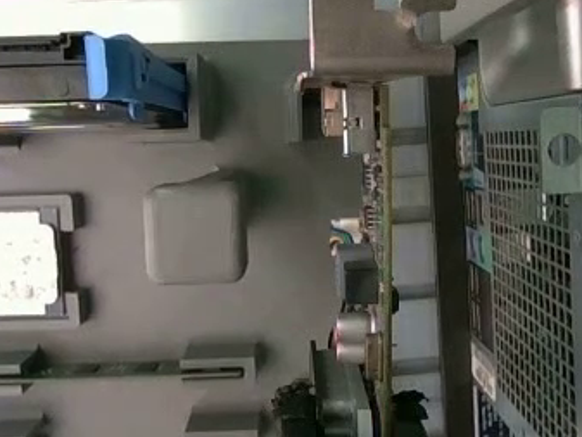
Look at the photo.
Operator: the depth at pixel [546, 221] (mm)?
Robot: Maybe 218 mm.
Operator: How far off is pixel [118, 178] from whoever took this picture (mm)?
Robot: About 337 mm.
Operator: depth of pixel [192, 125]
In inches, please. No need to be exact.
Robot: Around 12 in.
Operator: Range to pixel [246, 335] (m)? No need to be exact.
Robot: I'd say 0.35 m.
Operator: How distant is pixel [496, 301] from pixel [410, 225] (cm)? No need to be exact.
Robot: Roughly 7 cm in a straight line.
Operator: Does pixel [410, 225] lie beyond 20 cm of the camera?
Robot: yes
